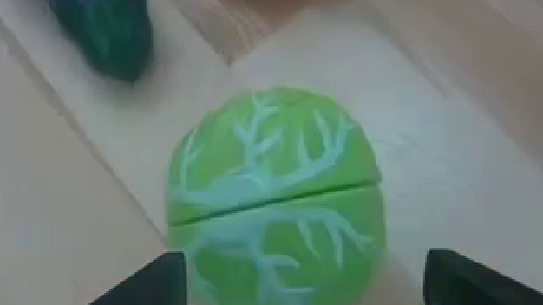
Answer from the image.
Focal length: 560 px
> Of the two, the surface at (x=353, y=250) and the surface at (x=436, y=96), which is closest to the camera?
The surface at (x=353, y=250) is closest.
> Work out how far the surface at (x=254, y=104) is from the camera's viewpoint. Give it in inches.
4.7 inches, roughly.
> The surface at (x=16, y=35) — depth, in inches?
I'd estimate 6.8 inches.
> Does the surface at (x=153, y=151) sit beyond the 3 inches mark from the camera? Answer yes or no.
Yes
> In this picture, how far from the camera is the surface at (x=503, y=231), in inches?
Looks like 5.7 inches.
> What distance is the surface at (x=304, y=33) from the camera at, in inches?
6.5 inches, roughly.
